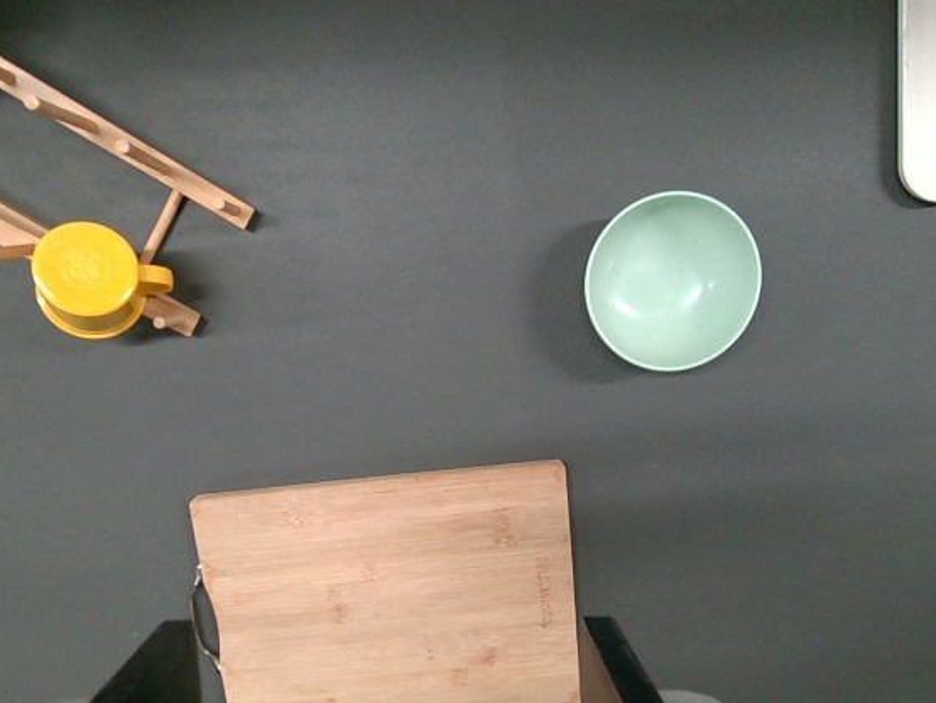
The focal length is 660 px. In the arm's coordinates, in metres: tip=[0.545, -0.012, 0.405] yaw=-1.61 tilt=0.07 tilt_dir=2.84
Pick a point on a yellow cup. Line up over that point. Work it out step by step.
Yellow cup: pixel (92, 279)
Spot straight below the gripper: (430, 408)
Offset right in the image ≈ -0.229 m
Offset up in the image ≈ 0.110 m
Image right, in the arm's axes = (cos(yaw), sin(yaw)) = (cos(-1.61), sin(-1.61)) = (-0.039, -0.999)
Image up, in the arm's axes = (-sin(yaw), cos(yaw)) = (0.999, -0.039)
Move = offset right × image right + offset up × image up = -0.229 × (-0.039, -0.999) + 0.110 × (0.999, -0.039) = (0.119, 0.224) m
Goal = tip + move = (0.545, -0.012) + (0.119, 0.224) = (0.664, 0.212) m
Length of the move = √(0.119² + 0.224²) = 0.254 m
Lined up already (within 0.02 m)? 0.254 ≥ 0.02, so no
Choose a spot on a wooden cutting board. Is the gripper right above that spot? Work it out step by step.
Wooden cutting board: pixel (387, 600)
Spot straight below the gripper: (430, 408)
Offset right in the image ≈ -0.041 m
Offset up in the image ≈ -0.173 m
Image right, in the arm's axes = (cos(yaw), sin(yaw)) = (cos(-1.61), sin(-1.61)) = (-0.039, -0.999)
Image up, in the arm's axes = (-sin(yaw), cos(yaw)) = (0.999, -0.039)
Move = offset right × image right + offset up × image up = -0.041 × (-0.039, -0.999) + (-0.173) × (0.999, -0.039) = (-0.171, 0.048) m
Goal = tip + move = (0.545, -0.012) + (-0.171, 0.048) = (0.374, 0.036) m
Length of the move = √((-0.171)² + 0.048²) = 0.178 m
Lined up (within 0.02 m)? 0.178 ≥ 0.02, so no
